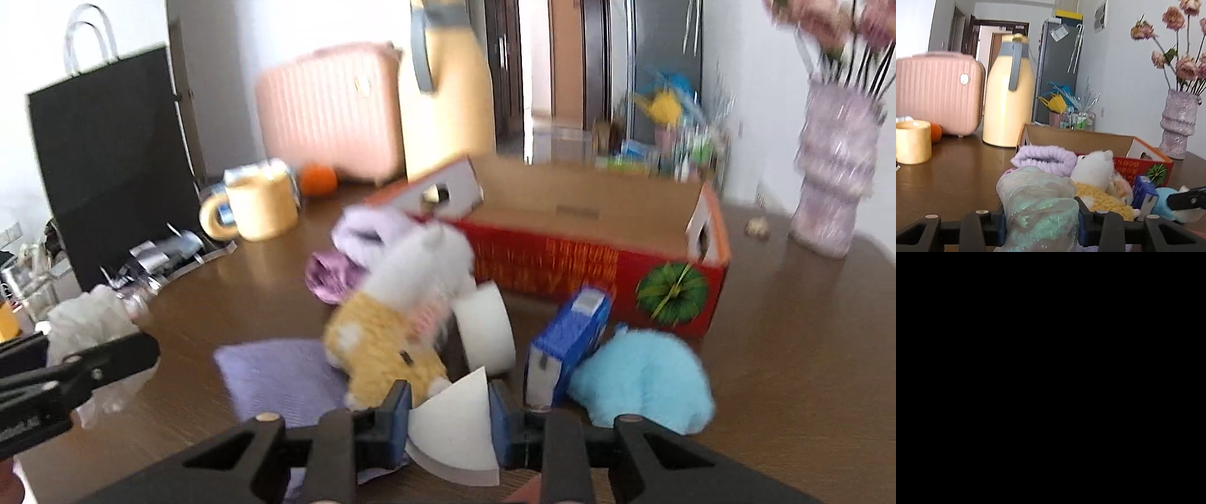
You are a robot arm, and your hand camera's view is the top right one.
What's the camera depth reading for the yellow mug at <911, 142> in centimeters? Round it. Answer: Estimated at 42 cm.
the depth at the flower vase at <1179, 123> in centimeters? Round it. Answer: Its depth is about 72 cm.
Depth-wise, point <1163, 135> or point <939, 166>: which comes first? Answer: That would be point <939, 166>.
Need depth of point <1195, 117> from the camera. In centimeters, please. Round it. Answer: That's 72 cm.
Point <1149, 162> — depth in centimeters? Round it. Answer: It's roughly 43 cm from the lens.
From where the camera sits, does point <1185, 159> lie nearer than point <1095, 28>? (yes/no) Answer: Yes
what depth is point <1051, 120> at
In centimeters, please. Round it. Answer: About 314 cm.
